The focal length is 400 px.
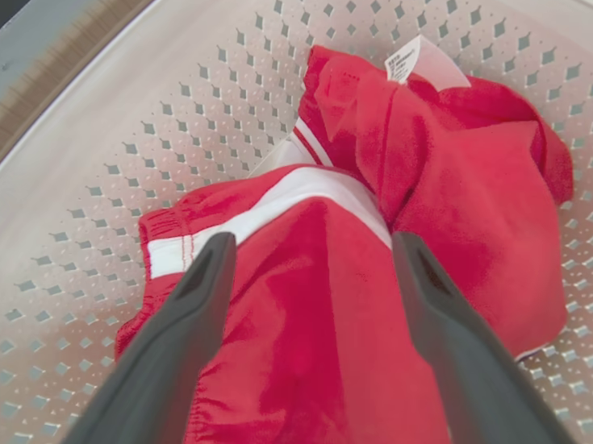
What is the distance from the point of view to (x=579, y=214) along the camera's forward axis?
0.612ft

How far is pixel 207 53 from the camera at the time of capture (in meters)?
0.172

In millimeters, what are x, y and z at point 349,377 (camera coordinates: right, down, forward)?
(17, 48, 126)

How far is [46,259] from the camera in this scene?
17.1cm

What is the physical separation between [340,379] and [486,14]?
0.158m

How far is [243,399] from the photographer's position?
13.5cm

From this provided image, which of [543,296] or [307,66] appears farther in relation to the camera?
[307,66]

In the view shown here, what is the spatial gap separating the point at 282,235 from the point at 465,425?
7.7 centimetres

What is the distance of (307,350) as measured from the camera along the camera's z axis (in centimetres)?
13.8

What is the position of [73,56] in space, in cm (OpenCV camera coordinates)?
(-7.5, -5.6, 13.2)

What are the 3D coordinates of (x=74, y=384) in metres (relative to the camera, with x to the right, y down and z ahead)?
(-0.102, 0.075, 0.193)

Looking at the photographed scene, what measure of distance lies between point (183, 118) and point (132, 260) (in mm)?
85

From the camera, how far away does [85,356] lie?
0.671 feet

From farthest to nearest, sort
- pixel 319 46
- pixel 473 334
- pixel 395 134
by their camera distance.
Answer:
pixel 319 46, pixel 395 134, pixel 473 334

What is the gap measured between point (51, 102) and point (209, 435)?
4.84 inches

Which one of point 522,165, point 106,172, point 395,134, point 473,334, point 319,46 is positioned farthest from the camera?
point 319,46

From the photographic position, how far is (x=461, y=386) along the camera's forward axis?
0.069 meters

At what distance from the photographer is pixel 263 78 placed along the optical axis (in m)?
0.209

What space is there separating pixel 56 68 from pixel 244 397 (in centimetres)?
12.5

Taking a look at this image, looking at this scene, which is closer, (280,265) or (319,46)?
(280,265)

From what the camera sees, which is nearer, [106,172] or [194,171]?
[106,172]

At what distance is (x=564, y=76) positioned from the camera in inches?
6.11

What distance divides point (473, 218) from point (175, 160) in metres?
0.145
